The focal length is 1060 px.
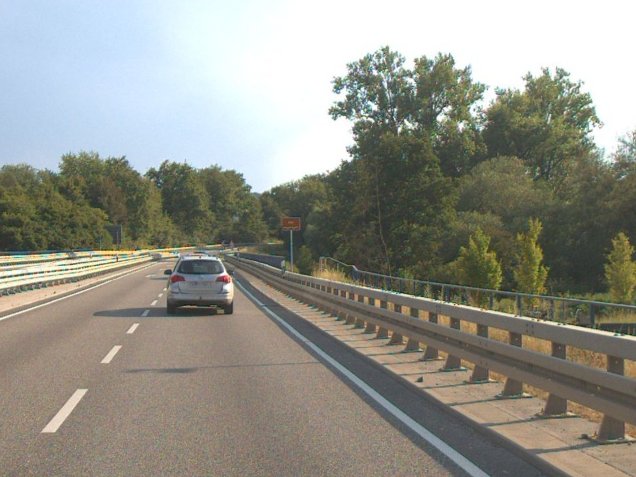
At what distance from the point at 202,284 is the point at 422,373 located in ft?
43.2

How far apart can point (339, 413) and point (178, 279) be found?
1617cm

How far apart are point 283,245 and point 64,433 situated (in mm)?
43709

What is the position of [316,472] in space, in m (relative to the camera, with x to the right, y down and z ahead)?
(-0.02, 1.69, 8.06)

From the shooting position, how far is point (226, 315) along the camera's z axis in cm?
2863

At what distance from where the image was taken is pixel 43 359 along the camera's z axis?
1650cm

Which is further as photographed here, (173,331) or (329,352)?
(173,331)

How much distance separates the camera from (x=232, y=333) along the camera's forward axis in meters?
22.2

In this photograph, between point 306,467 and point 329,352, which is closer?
point 306,467

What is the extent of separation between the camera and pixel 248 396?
12400 mm

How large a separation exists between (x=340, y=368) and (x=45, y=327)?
34.2ft

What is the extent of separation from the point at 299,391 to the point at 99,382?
2681 mm

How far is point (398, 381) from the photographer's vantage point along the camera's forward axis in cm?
1372

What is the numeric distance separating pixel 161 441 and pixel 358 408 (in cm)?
291

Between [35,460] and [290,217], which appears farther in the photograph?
[290,217]

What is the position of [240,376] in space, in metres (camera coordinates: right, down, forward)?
(-1.05, 1.80, 14.46)

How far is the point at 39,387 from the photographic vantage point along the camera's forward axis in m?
13.0

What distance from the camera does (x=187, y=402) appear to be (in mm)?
11882

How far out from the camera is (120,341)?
19.9 metres

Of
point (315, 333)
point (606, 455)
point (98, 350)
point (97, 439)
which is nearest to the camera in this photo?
point (606, 455)

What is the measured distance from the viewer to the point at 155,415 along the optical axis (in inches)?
426

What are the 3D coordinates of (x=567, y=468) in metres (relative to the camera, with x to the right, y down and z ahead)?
(1.83, 1.62, 8.06)

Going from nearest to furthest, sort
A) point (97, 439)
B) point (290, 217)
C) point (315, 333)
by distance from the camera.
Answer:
point (97, 439) < point (315, 333) < point (290, 217)
